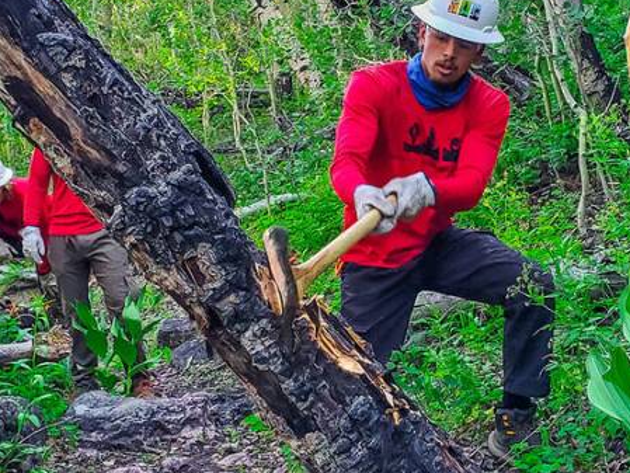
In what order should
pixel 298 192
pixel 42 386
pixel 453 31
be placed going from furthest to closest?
pixel 298 192 > pixel 42 386 > pixel 453 31

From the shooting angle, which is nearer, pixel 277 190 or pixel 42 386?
pixel 42 386

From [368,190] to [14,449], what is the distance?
265cm

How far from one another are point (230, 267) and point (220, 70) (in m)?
6.85

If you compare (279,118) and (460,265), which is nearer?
(460,265)

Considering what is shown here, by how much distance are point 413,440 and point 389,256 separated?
50.3 inches

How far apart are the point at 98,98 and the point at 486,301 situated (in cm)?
196

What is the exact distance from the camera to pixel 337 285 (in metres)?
5.78

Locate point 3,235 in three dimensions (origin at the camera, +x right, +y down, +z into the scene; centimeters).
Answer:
(-232, -1, 662)

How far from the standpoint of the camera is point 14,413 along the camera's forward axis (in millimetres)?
4974

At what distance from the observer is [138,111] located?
7.49 ft

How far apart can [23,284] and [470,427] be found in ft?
20.6

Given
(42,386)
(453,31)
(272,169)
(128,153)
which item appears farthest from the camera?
(272,169)

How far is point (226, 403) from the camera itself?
5162 mm

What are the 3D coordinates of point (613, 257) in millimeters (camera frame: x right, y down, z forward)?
(1212, 85, 3425)

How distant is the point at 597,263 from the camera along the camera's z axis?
140 inches

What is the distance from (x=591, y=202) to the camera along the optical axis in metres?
5.00

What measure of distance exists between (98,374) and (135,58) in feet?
25.4

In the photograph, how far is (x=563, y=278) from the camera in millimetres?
3296

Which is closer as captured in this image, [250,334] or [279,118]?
[250,334]

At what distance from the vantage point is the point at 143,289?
7.15 metres

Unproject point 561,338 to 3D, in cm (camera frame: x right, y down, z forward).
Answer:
(95, 39, 325)

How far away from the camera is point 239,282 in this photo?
2.27 m
